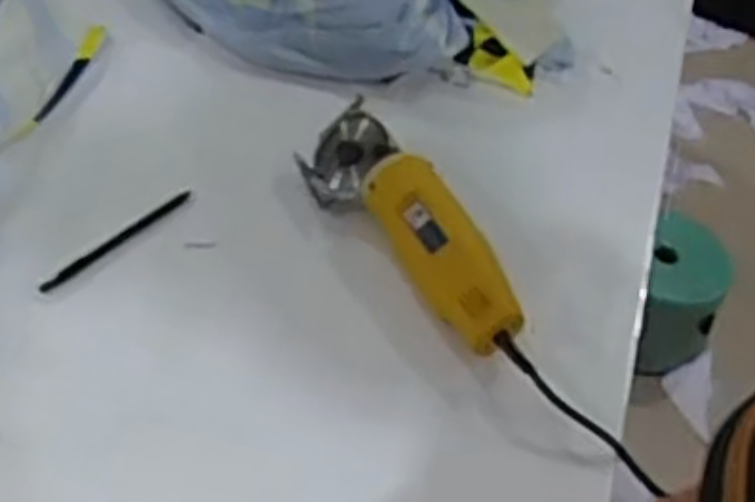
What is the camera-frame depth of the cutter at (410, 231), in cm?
89.1
